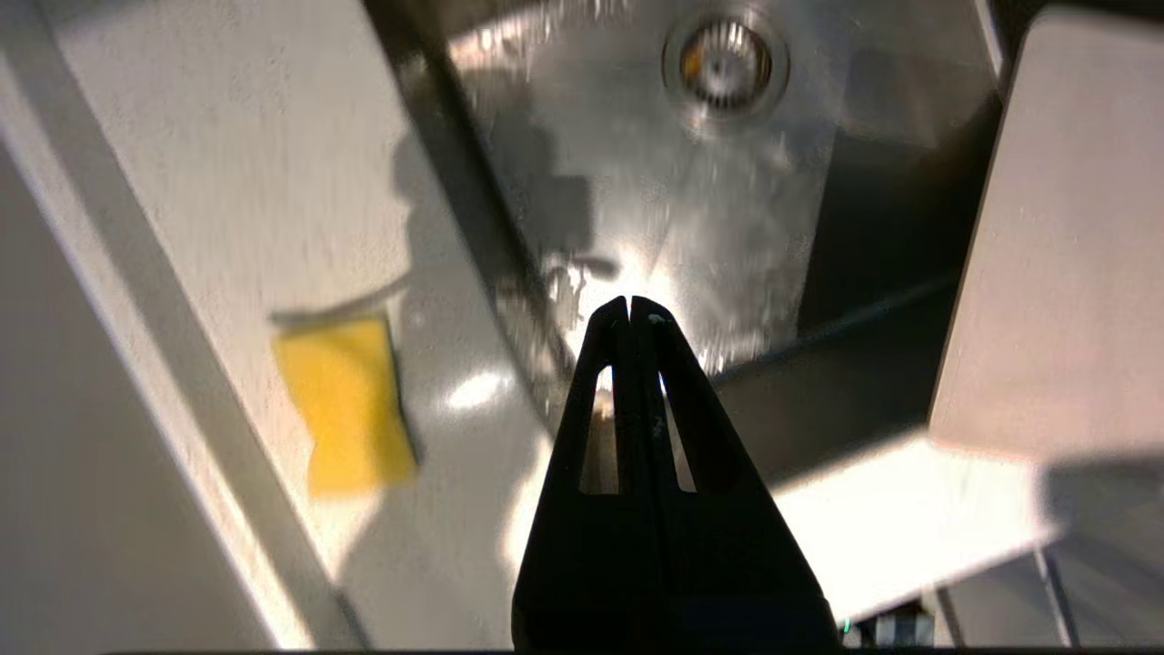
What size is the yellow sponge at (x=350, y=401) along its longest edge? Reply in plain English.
It's 10.1 cm long.

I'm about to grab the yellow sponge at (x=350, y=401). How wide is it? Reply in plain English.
Somewhere near 5.7 cm.

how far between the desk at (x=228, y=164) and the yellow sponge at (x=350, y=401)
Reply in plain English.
~14.6 cm

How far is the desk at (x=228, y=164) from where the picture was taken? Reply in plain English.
Estimated at 31.9 cm.

